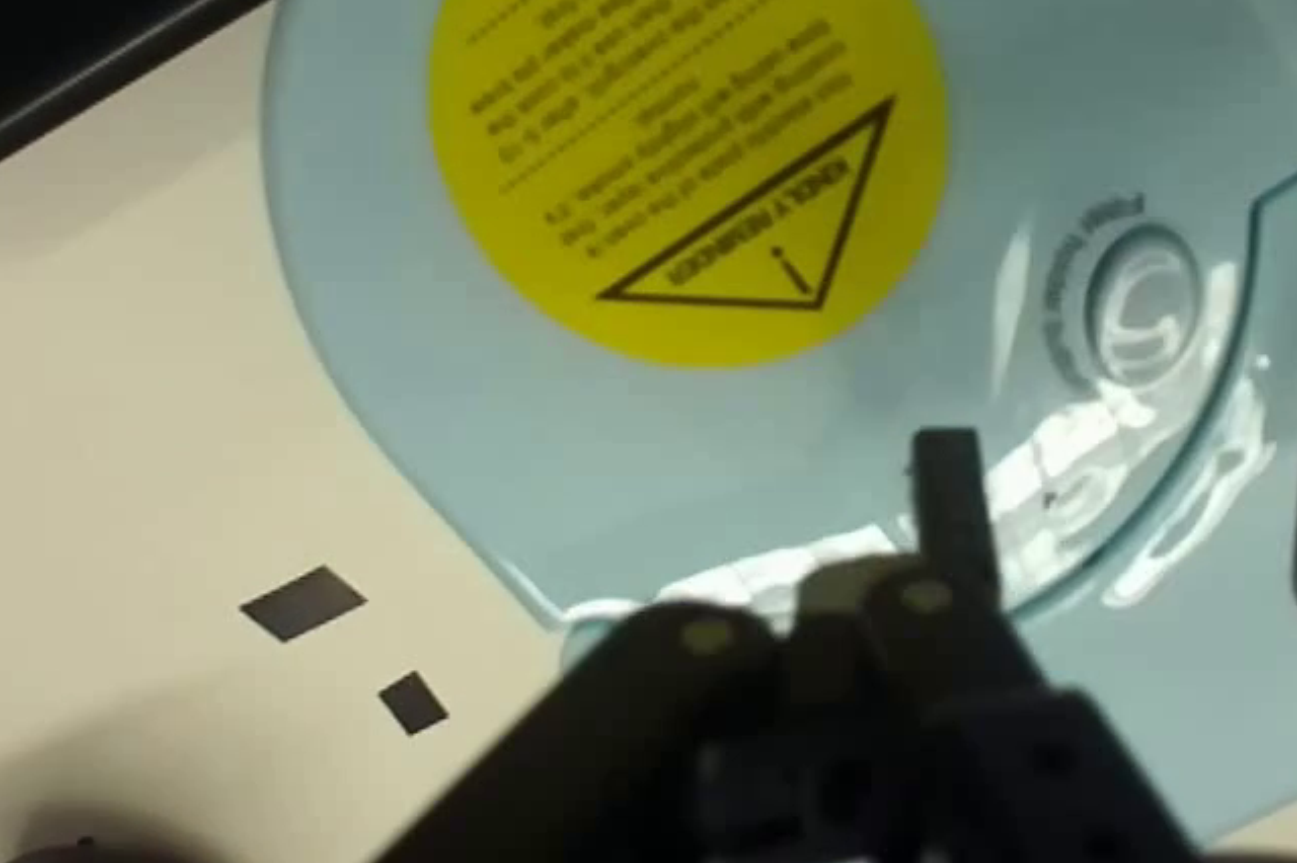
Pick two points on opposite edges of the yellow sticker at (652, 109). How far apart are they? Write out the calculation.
Real size ≈ 6.4 cm
Edge pixels: (428, 109), (945, 109)
Size in pixels = 945 − 428 = 517 px
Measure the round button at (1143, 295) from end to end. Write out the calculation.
Real size ≈ 2.0 cm
Edge pixels: (1143, 227), (1143, 383)
Size in pixels = 383 − 227 = 156 px
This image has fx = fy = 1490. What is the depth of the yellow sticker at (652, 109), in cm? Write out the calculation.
Depth = focal length × real size / size in pixels = 1490 × 6.4 / 517 = 18.4 cm
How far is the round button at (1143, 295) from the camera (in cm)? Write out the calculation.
Depth = focal length × real size / size in pixels = 1490 × 2.0 / 156 = 19.1 cm
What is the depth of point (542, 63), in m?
0.18
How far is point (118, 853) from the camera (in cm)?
52.9
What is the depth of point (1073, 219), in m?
0.18
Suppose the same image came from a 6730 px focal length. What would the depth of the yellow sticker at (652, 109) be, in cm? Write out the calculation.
Depth = focal length × real size / size in pixels = 6730 × 6.4 / 517 = 83.3 cm
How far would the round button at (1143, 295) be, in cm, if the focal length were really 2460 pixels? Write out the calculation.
Depth = focal length × real size / size in pixels = 2460 × 2.0 / 156 = 31.5 cm
